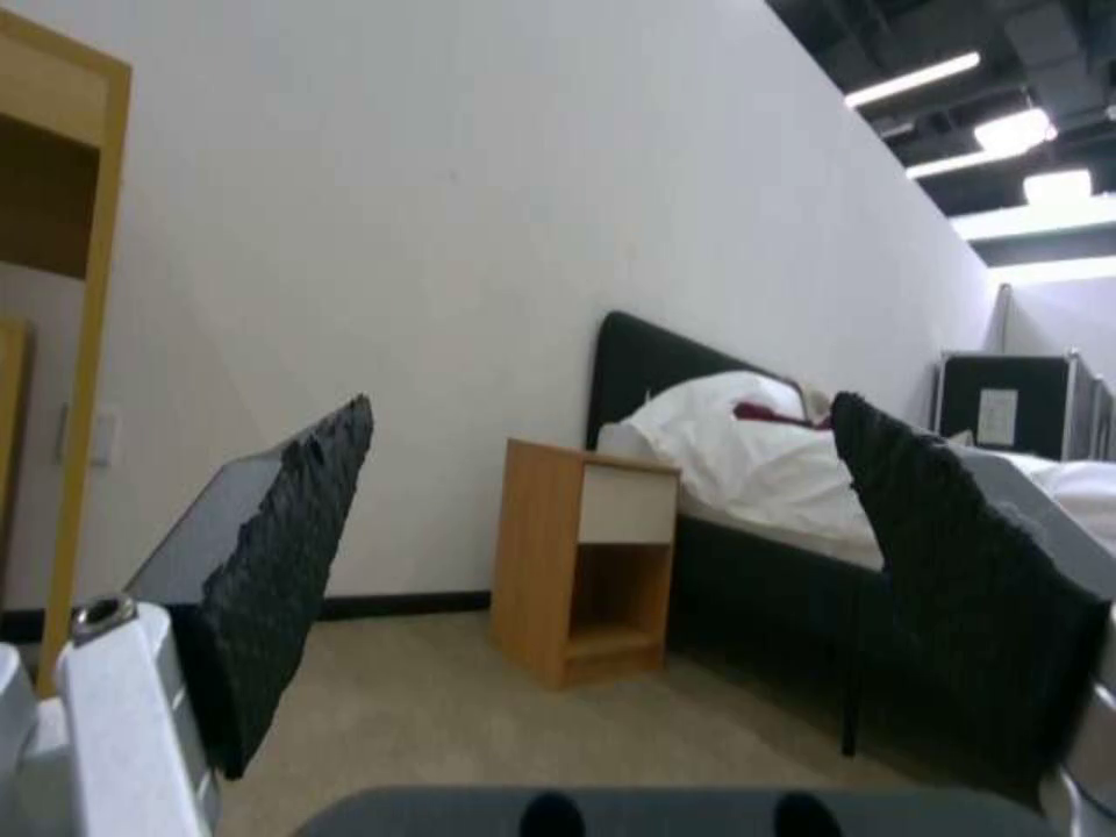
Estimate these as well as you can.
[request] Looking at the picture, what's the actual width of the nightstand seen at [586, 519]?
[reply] 0.49 meters
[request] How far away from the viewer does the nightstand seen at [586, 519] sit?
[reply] 1.40 meters
